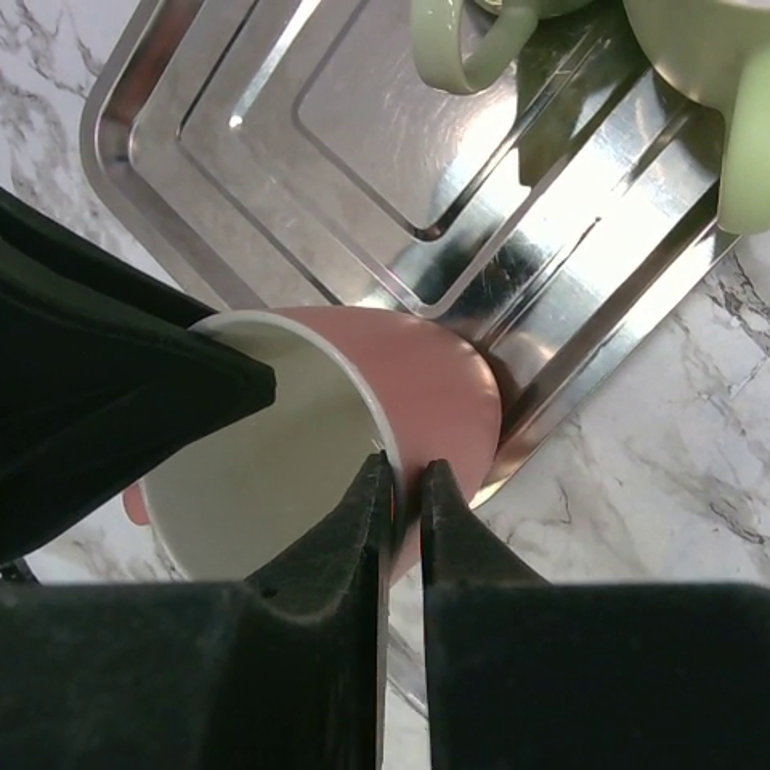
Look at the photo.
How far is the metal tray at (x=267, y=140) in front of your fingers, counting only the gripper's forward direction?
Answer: 177 mm.
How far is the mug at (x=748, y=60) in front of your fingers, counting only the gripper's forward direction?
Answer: 57 mm.
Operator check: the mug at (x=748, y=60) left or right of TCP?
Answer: Right.
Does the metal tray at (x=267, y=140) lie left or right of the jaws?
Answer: Left.
